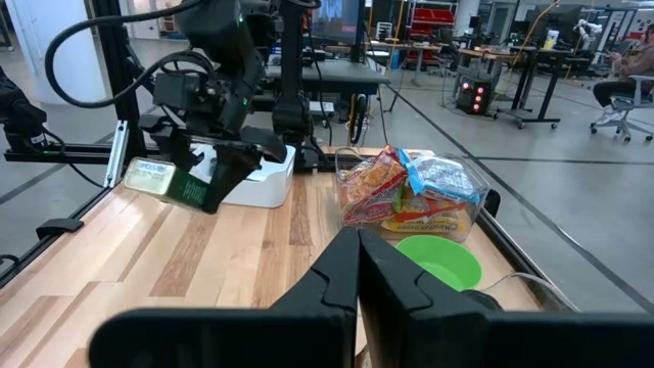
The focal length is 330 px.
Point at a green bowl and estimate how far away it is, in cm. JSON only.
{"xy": [446, 260], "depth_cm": 50.2}
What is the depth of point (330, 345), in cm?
3.5
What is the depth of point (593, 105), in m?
5.219
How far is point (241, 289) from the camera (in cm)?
45.0
